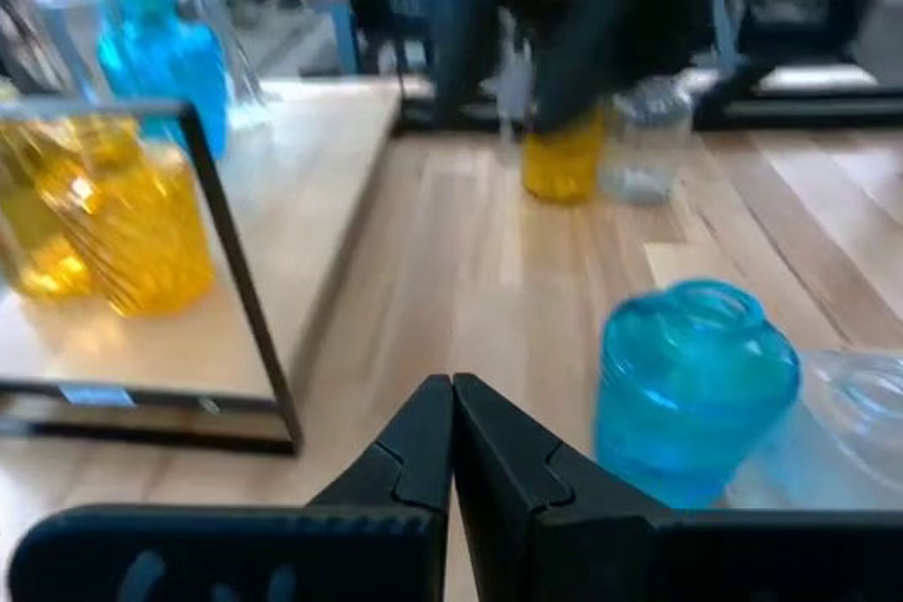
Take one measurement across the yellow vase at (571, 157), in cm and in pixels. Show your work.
Physical size ≈ 6.1 cm
Endpoints: (522, 157), (599, 157)
Size in pixels = 599 - 522 = 77 px
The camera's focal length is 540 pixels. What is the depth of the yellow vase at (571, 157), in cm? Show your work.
Distance = focal length × physical size / size in pixels = 540 × 6.1 / 77 = 42.8 cm
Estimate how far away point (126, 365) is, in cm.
27.2
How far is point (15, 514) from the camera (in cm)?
26.1
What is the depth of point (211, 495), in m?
0.262
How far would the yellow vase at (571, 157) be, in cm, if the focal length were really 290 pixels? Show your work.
Distance = focal length × physical size / size in pixels = 290 × 6.1 / 77 = 23.0 cm
